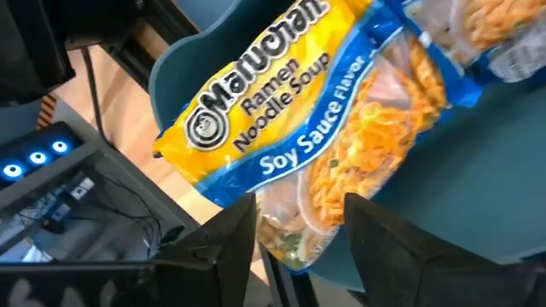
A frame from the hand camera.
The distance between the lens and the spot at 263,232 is 5.9 in.
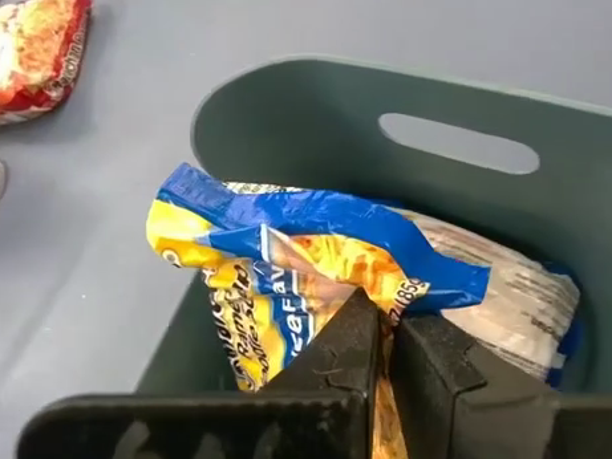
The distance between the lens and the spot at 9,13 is 15.8 in.
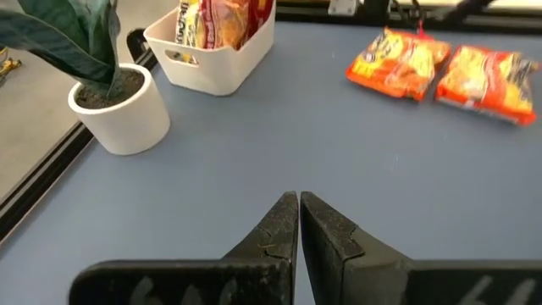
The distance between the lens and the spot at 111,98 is 12.4 in.
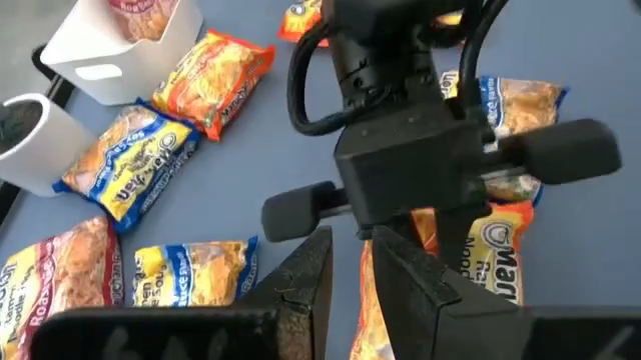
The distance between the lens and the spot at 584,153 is 5.9 in.
